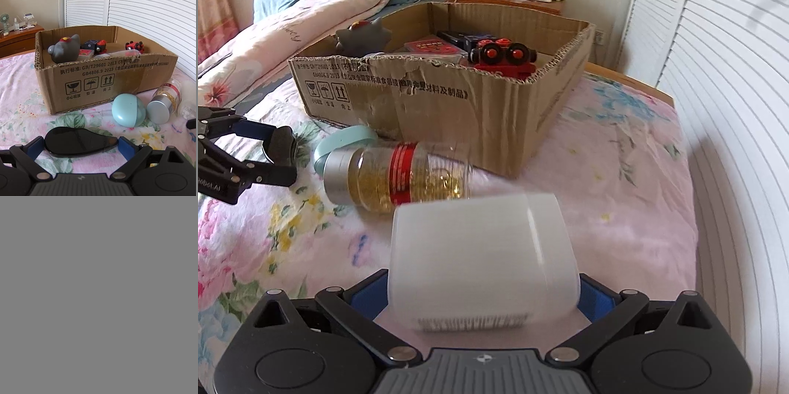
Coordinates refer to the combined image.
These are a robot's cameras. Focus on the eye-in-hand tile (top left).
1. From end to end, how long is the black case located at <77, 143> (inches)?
~3.4 in
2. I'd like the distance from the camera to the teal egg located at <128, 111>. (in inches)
~6.6 in
